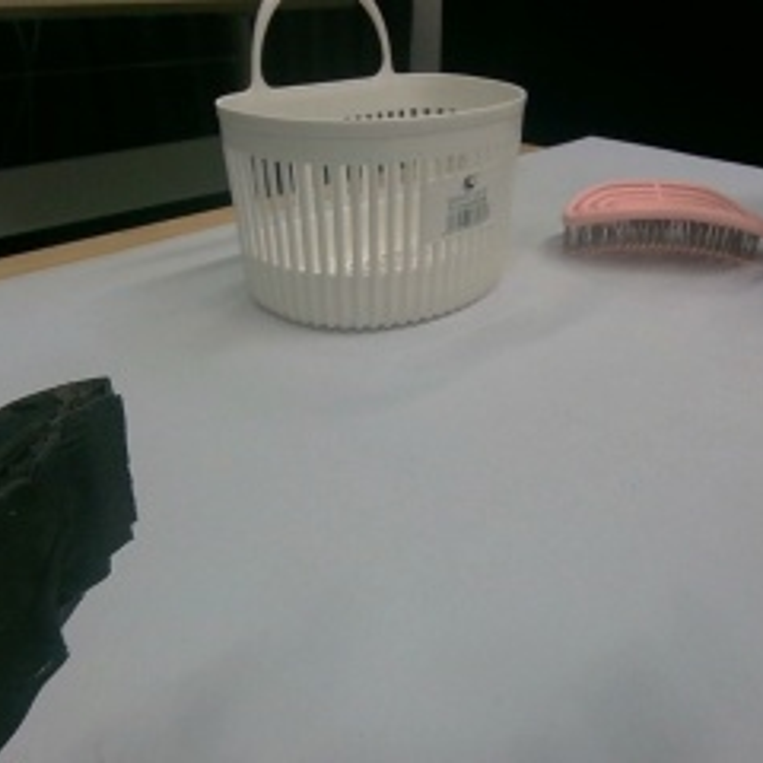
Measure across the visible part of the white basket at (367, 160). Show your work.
Real size ≈ 13.8 cm
Edge pixels: (227, 165), (513, 165)
Apparent size = 513 - 227 = 286 px
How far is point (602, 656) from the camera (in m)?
0.183
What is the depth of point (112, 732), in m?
0.164
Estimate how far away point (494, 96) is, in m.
0.377
